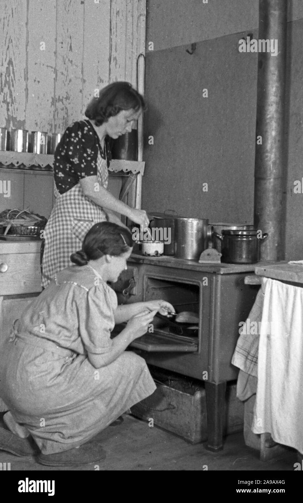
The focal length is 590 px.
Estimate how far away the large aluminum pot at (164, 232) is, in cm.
303.7
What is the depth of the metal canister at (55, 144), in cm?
351.0
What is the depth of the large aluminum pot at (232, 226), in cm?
295.3
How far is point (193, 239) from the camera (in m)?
2.916
